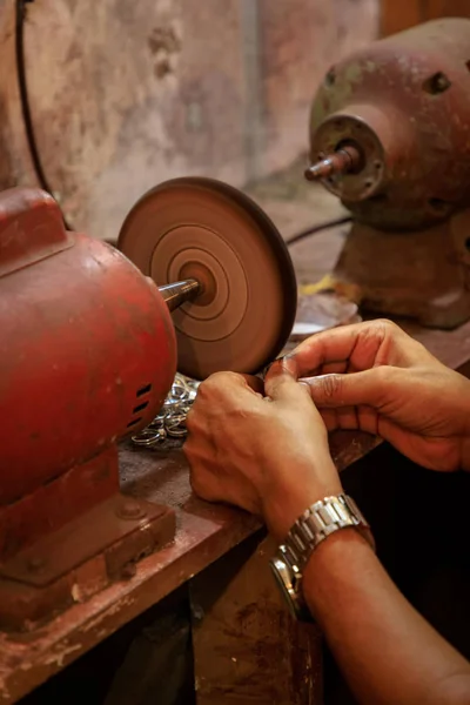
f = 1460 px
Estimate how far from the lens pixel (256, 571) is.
41.3 inches.

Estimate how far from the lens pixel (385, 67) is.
50.4 inches.

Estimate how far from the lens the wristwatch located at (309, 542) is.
34.7 inches.

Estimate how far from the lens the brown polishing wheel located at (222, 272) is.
41.9 inches.

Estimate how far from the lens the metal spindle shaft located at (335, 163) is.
49.5 inches.

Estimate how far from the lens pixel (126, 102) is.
64.6 inches.

